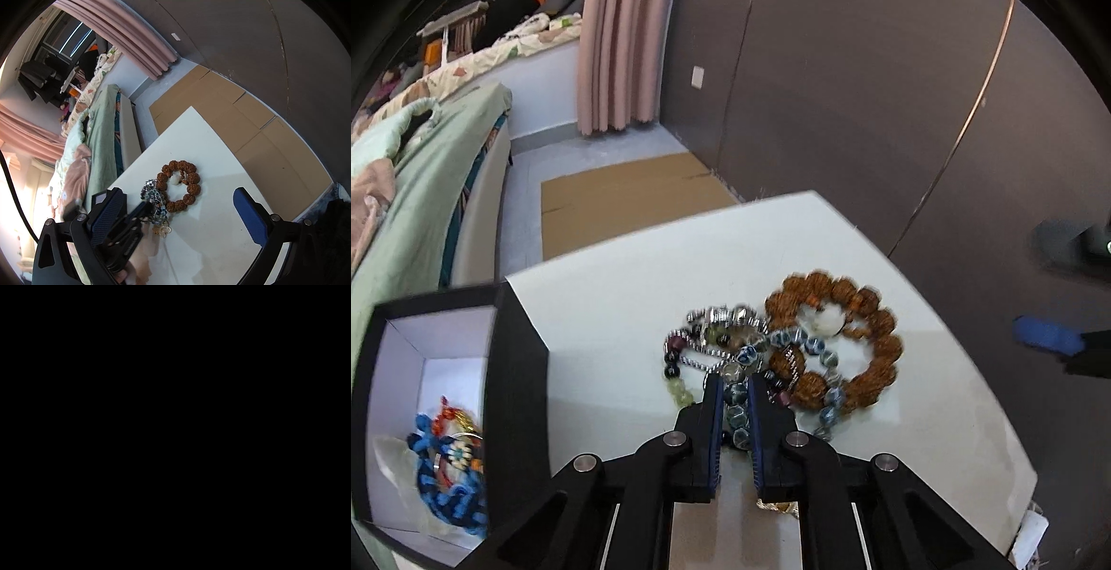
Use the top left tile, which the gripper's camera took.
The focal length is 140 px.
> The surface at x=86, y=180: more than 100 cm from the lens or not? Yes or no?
No.
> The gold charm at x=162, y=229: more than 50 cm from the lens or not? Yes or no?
No.
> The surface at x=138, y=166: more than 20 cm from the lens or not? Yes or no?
Yes.
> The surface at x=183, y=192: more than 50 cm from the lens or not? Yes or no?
No.
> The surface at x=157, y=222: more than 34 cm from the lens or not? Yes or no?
No.
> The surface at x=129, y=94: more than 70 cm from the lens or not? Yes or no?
Yes.
